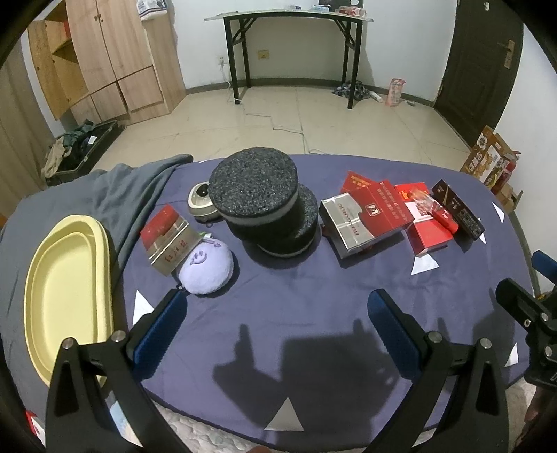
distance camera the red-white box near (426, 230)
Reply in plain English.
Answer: The camera is separated from the red-white box near (426, 230) by 20.0 cm.
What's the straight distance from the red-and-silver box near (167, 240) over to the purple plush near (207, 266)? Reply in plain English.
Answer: Going straight from the red-and-silver box near (167, 240) to the purple plush near (207, 266) covers 4.8 cm.
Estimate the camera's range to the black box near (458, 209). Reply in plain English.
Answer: The distance between the camera and the black box near (458, 209) comes out to 19.2 cm.
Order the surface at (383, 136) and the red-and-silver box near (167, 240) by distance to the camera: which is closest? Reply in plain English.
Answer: Of the surface at (383, 136) and the red-and-silver box near (167, 240), the shallower in depth is the red-and-silver box near (167, 240).
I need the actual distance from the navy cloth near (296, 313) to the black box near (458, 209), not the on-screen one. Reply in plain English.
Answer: The segment joining the navy cloth near (296, 313) and the black box near (458, 209) has a length of 23.4 cm.
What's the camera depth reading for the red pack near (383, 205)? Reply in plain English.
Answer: In this image, the depth of the red pack near (383, 205) is roughly 19.6 cm.
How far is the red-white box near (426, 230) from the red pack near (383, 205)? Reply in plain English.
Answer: The real-world distance between the red-white box near (426, 230) and the red pack near (383, 205) is approximately 6.9 cm.
